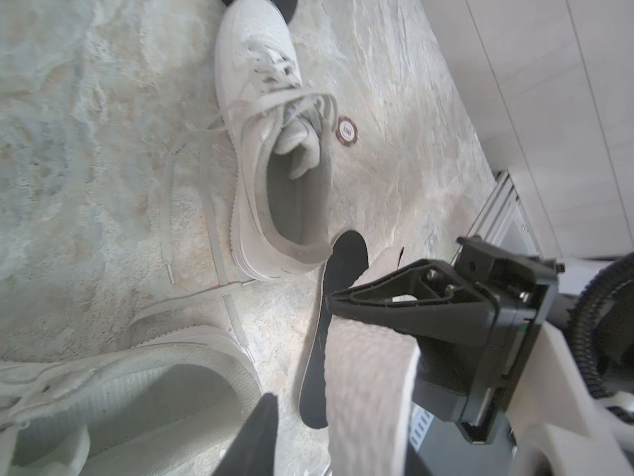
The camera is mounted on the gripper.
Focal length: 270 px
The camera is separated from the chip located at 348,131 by 386 millimeters.
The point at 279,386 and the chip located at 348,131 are 324 millimeters apart.
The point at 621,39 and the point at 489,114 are 193 millimeters apart.
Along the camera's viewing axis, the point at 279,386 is 296 millimeters out.
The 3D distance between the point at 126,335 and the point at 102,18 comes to 258 millimeters.
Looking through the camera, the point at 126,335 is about 229 millimeters away.
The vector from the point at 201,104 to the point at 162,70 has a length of 40 millimeters.
